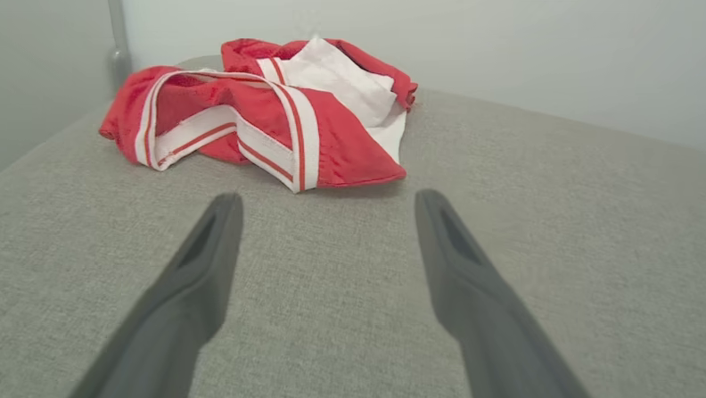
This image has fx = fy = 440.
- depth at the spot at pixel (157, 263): 24 cm
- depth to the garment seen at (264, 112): 28 cm
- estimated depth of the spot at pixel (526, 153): 38 cm
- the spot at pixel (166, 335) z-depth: 7 cm
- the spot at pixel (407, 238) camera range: 27 cm
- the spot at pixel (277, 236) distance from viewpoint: 27 cm
